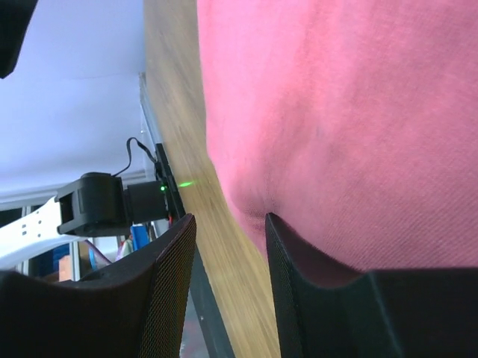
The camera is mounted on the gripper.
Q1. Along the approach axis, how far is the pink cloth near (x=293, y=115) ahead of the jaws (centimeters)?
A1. 0.7 cm

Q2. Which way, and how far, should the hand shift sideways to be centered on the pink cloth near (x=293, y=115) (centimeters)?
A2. 2.5 cm to the right

